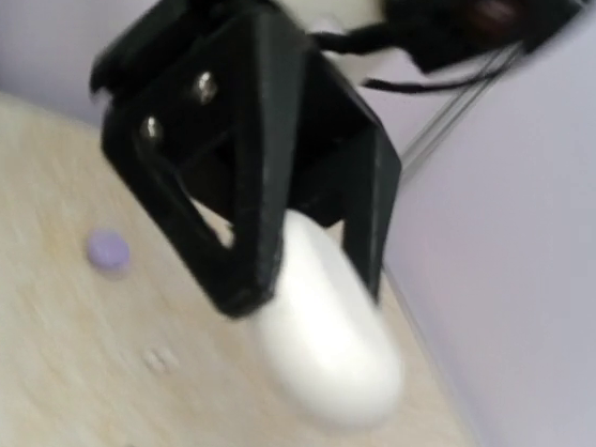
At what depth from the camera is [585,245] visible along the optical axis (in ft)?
2.312

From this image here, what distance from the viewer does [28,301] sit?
47.5 centimetres

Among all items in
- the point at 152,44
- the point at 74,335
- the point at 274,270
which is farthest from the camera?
the point at 74,335

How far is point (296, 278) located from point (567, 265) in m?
0.707

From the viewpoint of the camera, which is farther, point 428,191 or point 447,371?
point 428,191

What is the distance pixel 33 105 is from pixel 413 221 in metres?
0.658

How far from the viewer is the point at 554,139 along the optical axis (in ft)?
2.572

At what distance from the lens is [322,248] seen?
14.0cm

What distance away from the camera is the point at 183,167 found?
157 millimetres

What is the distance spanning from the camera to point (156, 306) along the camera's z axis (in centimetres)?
57.2

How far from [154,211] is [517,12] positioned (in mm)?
116

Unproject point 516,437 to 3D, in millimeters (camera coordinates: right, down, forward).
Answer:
(308, 303, 709)

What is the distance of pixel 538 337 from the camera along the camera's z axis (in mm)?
726

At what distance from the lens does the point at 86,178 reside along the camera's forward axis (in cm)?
64.7

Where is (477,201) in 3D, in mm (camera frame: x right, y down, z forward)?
(296, -36, 874)

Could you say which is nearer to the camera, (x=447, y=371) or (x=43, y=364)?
(x=43, y=364)

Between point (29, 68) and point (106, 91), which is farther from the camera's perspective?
point (29, 68)

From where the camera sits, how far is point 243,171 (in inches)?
5.10

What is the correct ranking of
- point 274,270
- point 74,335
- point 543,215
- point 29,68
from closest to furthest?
1. point 274,270
2. point 74,335
3. point 29,68
4. point 543,215

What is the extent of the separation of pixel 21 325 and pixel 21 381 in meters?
0.057

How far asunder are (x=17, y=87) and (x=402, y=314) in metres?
0.675

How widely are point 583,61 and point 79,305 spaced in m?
0.782

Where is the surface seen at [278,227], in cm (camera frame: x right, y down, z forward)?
(-0.5, 0.1, 12.8)
